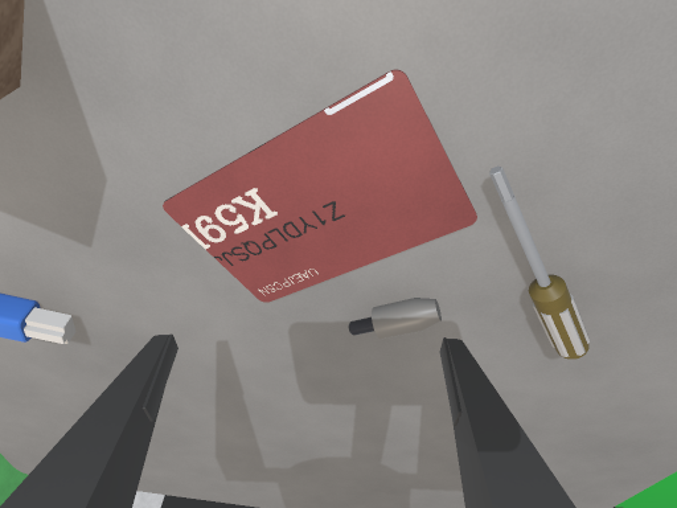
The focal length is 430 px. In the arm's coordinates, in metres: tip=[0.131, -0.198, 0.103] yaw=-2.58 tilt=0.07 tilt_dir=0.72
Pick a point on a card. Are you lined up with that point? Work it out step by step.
Card: pixel (328, 193)
Where the gripper would land: (319, 270)
Gap right in the image: about 0.004 m
Gap up in the image: about 0.033 m
Image right, in the arm's axes = (cos(yaw), sin(yaw)) = (cos(-2.58), sin(-2.58)) = (-0.846, -0.533)
Image up, in the arm's axes = (-sin(yaw), cos(yaw)) = (0.533, -0.846)
Move = gap right * image right + gap up * image up = 0.004 * (-0.846, -0.533) + 0.033 * (0.533, -0.846) = (0.014, -0.030) m
Goal = tip + move = (0.131, -0.198) + (0.014, -0.030) = (0.145, -0.228) m
Length of the move = sqrt(0.014^2 + (-0.030)^2) = 0.033 m
Lined up (within 0.02 m)? 0.033 >= 0.02, so no
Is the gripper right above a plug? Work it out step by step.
Plug: pixel (398, 318)
Where the gripper would land: (319, 270)
Gap right in the image: about 0.029 m
Gap up in the image: about -0.012 m
Image right, in the arm's axes = (cos(yaw), sin(yaw)) = (cos(-2.58), sin(-2.58)) = (-0.846, -0.533)
Image up, in the arm's axes = (-sin(yaw), cos(yaw)) = (0.533, -0.846)
Move = gap right * image right + gap up * image up = 0.029 * (-0.846, -0.533) + (-0.012) * (0.533, -0.846) = (-0.031, -0.005) m
Goal = tip + move = (0.131, -0.198) + (-0.031, -0.005) = (0.100, -0.203) m
Length of the move = sqrt((-0.031)^2 + (-0.005)^2) = 0.031 m
Lined up (within 0.02 m)? 0.031 >= 0.02, so no
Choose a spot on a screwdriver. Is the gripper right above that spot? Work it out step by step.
Screwdriver: pixel (545, 287)
Where the gripper would land: (319, 270)
Gap right in the image: about 0.074 m
Gap up in the image: about 0.005 m (as if seen from straight overhead; perspective puts the point's pixel below the landing spot)
Image right, in the arm's axes = (cos(yaw), sin(yaw)) = (cos(-2.58), sin(-2.58)) = (-0.846, -0.533)
Image up, in the arm's axes = (-sin(yaw), cos(yaw)) = (0.533, -0.846)
Move = gap right * image right + gap up * image up = 0.074 * (-0.846, -0.533) + 0.005 * (0.533, -0.846) = (-0.060, -0.044) m
Goal = tip + move = (0.131, -0.198) + (-0.060, -0.044) = (0.071, -0.242) m
Length of the move = sqrt((-0.060)^2 + (-0.044)^2) = 0.074 m
Lined up (within 0.02 m)? 0.074 >= 0.02, so no
